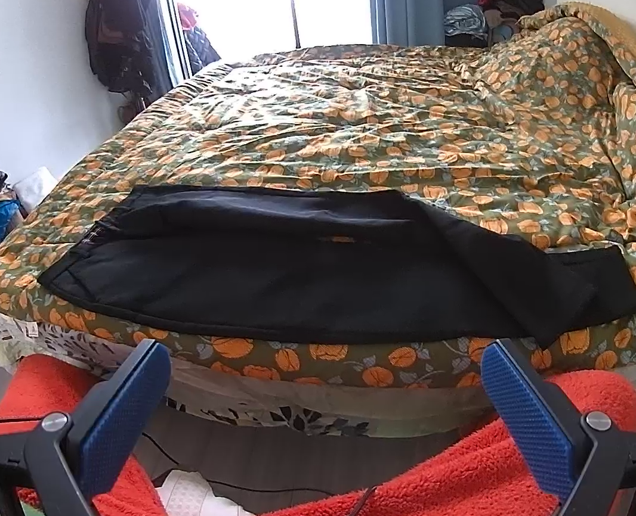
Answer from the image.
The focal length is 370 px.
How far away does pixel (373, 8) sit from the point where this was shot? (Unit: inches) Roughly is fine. 84 inches
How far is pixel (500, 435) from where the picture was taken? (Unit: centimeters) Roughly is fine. 26 centimeters
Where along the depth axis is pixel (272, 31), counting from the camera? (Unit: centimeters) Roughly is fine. 287 centimeters
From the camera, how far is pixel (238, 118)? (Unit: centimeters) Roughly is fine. 108 centimeters
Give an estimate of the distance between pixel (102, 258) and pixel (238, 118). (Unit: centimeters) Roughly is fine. 70 centimeters
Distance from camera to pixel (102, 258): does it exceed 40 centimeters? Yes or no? yes
